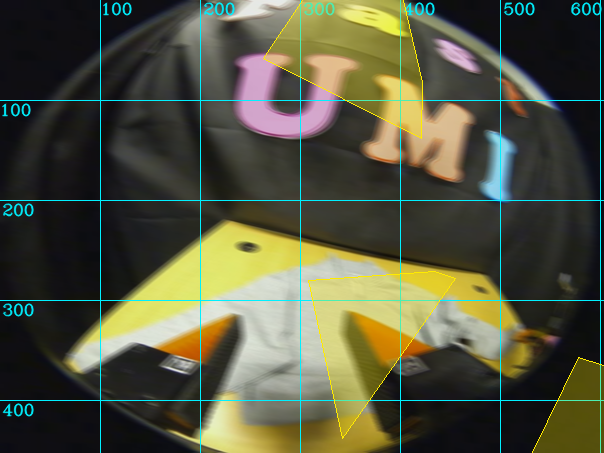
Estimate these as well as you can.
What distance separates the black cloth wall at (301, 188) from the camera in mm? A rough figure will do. roughly 541 mm
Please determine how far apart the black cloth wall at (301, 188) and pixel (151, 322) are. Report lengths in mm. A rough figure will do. roughly 502 mm
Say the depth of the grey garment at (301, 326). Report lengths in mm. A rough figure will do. roughly 304 mm
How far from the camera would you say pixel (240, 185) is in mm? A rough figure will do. roughly 559 mm
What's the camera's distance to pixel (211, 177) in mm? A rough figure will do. roughly 553 mm
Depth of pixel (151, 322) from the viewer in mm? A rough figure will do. roughly 236 mm
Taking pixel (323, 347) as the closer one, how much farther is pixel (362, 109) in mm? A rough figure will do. roughly 160 mm
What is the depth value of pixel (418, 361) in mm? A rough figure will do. roughly 61 mm
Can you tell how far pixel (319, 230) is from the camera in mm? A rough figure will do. roughly 590 mm
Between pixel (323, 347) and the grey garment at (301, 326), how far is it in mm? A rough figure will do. roughly 58 mm
